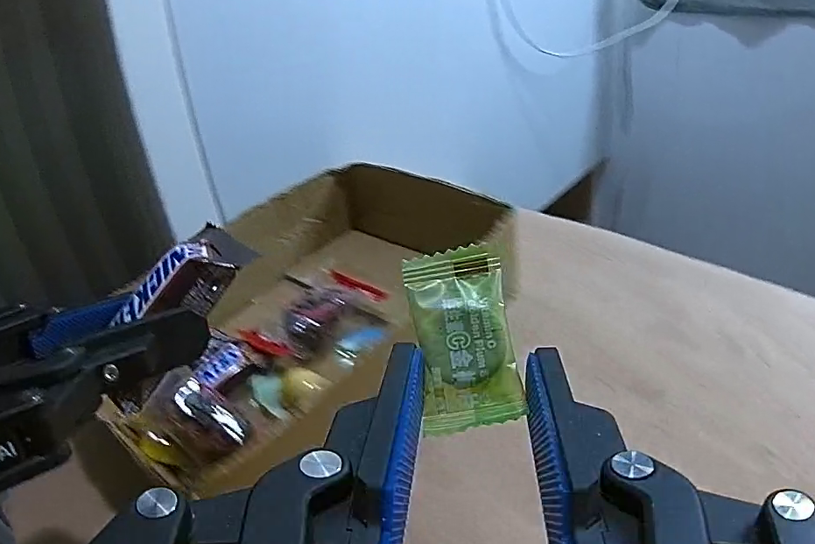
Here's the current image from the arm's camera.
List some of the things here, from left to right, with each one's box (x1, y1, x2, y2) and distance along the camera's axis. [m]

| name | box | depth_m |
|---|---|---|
| cardboard box | [101, 164, 518, 497] | 0.438 |
| wrapped candy | [283, 270, 386, 361] | 0.316 |

